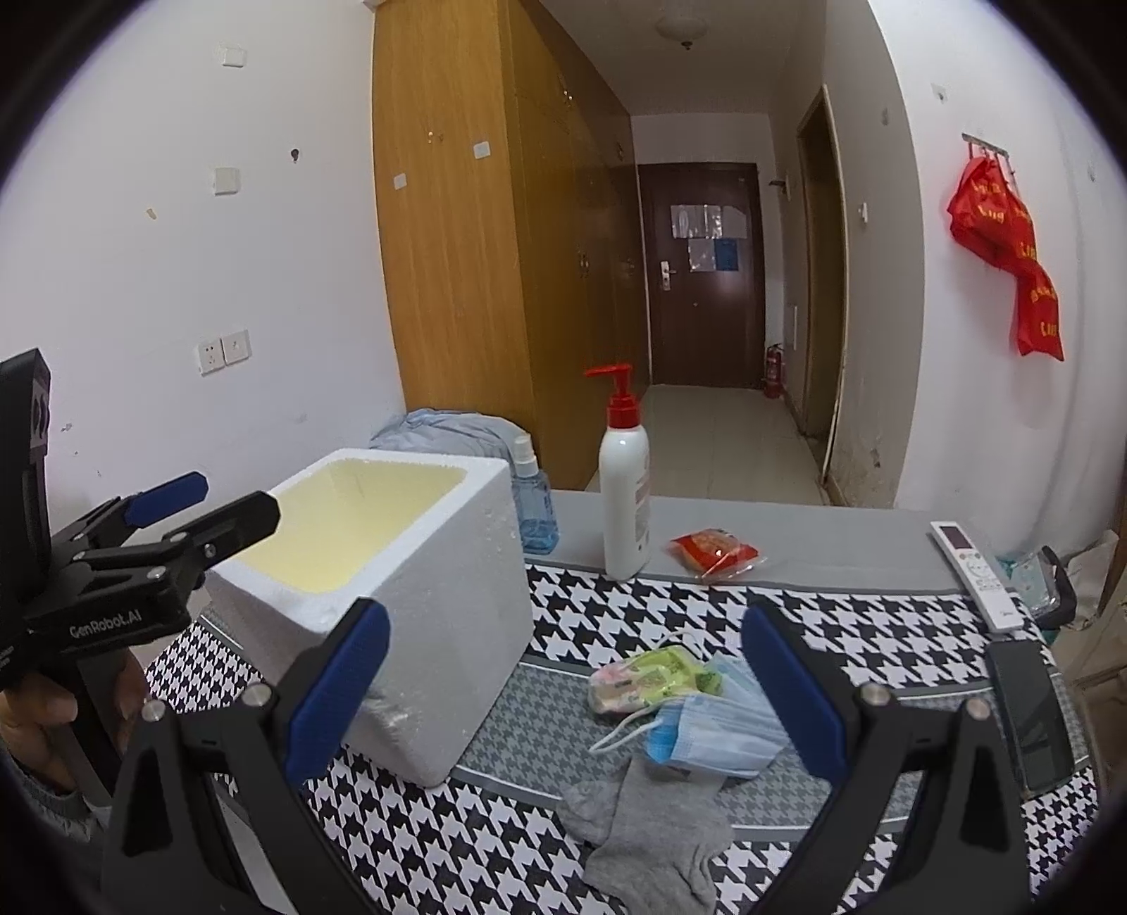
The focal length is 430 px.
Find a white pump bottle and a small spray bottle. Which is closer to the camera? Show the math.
White pump bottle: at (624, 486), depth: about 35.8 cm
Small spray bottle: at (532, 504), depth: about 43.7 cm
Comparison: 35.8 < 43.7
Closer: white pump bottle
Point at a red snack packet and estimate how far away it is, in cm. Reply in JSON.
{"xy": [712, 550], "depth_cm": 39.1}
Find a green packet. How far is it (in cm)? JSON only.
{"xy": [649, 680], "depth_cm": 26.2}
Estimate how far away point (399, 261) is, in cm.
139.4
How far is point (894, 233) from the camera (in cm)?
89.9
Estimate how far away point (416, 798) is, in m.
0.211
